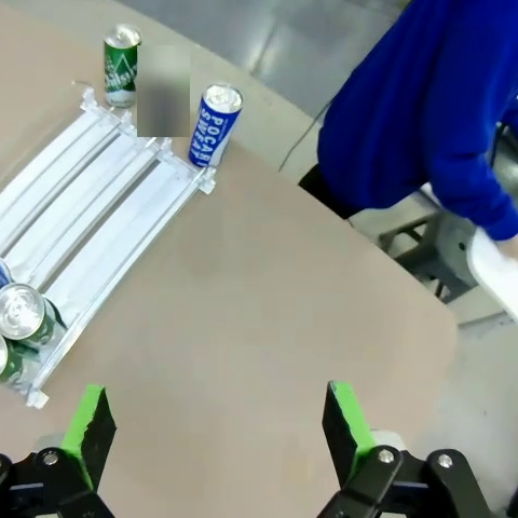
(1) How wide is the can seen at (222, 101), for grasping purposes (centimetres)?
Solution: 4.7
